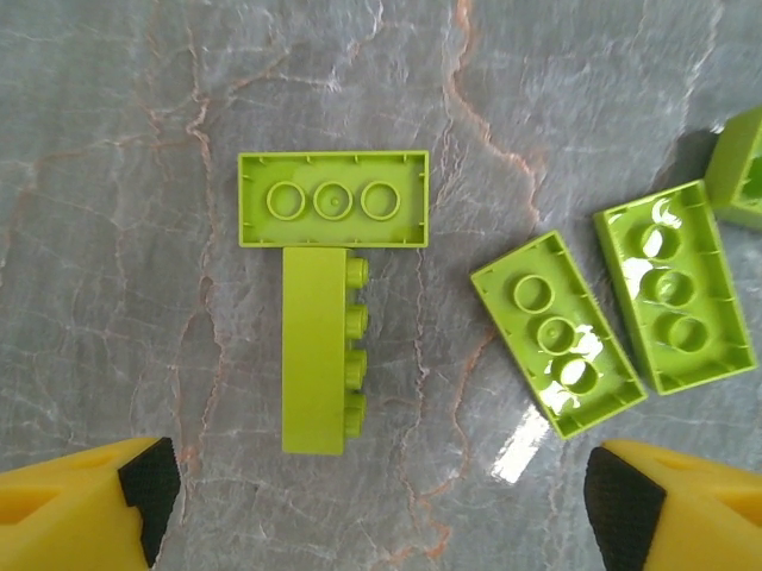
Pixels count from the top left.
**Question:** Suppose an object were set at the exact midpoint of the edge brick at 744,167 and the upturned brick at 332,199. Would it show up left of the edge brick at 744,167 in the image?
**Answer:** yes

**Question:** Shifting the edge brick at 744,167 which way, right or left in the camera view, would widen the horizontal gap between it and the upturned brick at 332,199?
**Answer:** right

